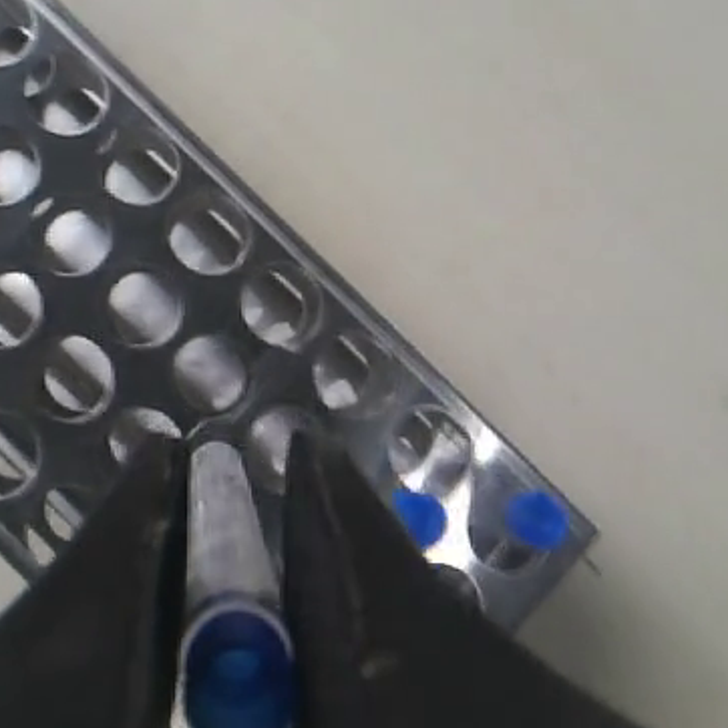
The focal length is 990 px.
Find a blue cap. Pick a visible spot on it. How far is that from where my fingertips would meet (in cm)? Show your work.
Where the fingertips would meet: pixel (240, 506), depth ≈ 12.0 cm
Blue cap: pixel (240, 656), depth ≈ 9.3 cm
Ahead = object depth - fingertip depth = 9.3 - 12.0 = -2.7 cm
Right of the fingertips ≈ 0.0 cm
Down from the fingertips ≈ 0.7 cm
Total distance = √(ahead² + right² + down²) = √((-2.7)² + 0.0² + 0.7²) = 2.8 cm
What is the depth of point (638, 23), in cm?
36.0
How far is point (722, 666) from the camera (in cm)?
33.7
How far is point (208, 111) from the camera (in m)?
0.350
